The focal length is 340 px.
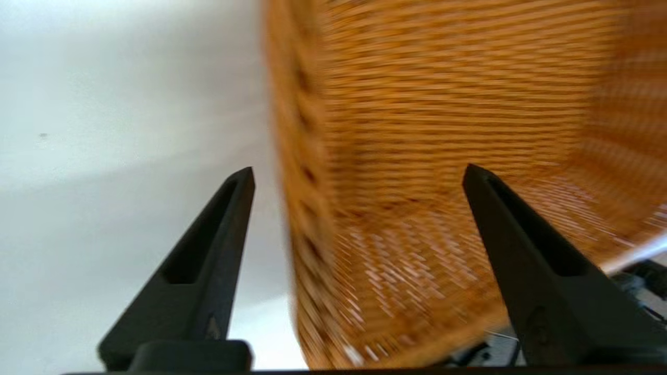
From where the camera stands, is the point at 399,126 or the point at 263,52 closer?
the point at 263,52

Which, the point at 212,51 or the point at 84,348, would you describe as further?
the point at 84,348

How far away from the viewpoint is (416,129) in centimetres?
20.4

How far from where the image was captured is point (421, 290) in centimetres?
17.8

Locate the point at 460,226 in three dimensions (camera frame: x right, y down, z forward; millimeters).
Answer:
(78, 22, 214)

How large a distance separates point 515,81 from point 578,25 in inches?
2.24

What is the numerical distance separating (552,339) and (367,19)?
0.508ft

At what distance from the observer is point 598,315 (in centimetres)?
6.7

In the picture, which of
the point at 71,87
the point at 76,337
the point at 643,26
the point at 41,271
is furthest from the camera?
the point at 643,26

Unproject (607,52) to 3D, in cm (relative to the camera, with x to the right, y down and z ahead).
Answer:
(19.4, -10.1, 24.0)

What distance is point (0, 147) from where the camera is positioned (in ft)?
0.435

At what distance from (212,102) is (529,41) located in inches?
7.68

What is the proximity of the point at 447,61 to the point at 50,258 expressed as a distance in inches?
8.99

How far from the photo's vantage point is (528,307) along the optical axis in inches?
3.30

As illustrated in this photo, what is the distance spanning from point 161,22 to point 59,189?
0.086 meters

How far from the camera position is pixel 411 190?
22.2 centimetres

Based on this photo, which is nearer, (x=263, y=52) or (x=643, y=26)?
(x=263, y=52)

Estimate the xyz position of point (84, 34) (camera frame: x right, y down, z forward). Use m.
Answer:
(-0.098, -0.061, 0.129)

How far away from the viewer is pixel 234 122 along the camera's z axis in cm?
16.7

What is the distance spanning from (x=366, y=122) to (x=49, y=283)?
0.178 meters

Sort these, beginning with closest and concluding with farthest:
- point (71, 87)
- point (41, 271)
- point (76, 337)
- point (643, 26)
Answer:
point (71, 87) < point (41, 271) < point (76, 337) < point (643, 26)

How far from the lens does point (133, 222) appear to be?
0.546 ft

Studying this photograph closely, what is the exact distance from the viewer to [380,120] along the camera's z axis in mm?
191
